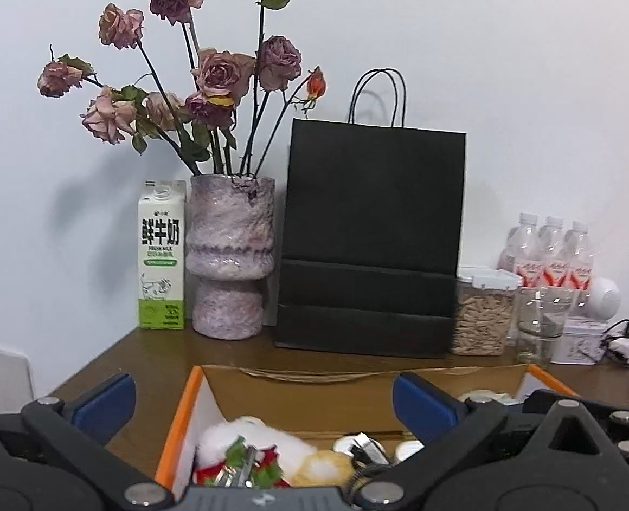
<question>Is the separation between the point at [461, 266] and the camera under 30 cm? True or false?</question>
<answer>false</answer>
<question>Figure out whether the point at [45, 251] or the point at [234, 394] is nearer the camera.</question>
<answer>the point at [234, 394]</answer>
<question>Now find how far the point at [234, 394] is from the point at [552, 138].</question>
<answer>about 69.0 cm</answer>
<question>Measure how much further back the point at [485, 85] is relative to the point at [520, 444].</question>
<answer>about 54.7 cm</answer>
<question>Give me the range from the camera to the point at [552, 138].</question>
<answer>about 63.8 cm</answer>
